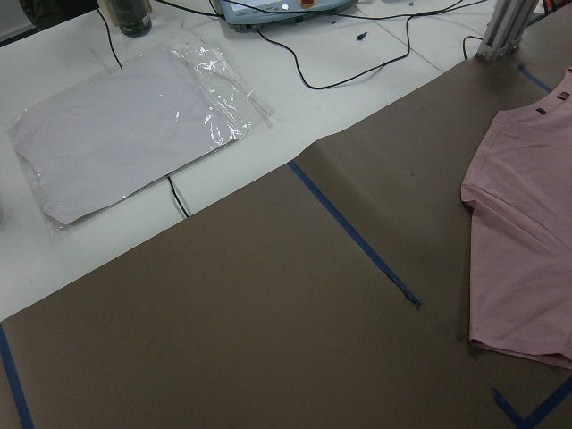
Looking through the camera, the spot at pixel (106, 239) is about 63.8 centimetres away.
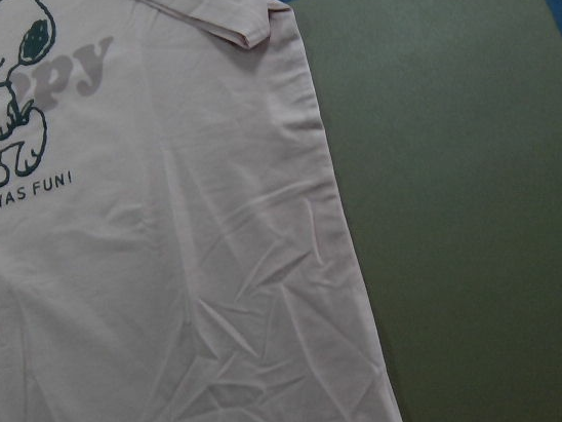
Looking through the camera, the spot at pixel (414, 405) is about 26.7 centimetres away.
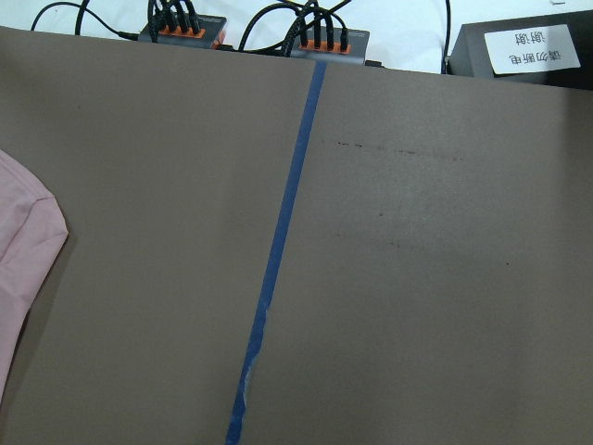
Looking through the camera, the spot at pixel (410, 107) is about 36.8 centimetres away.
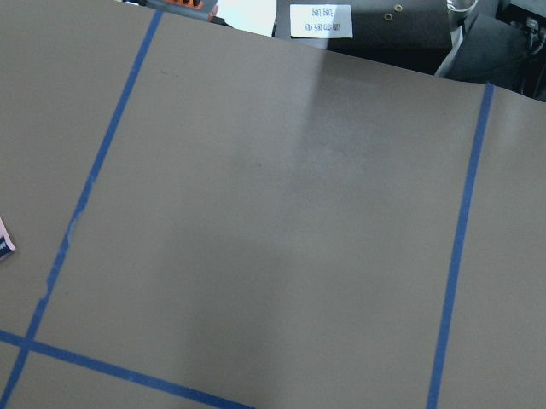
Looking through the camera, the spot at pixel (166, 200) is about 42.9 centimetres away.
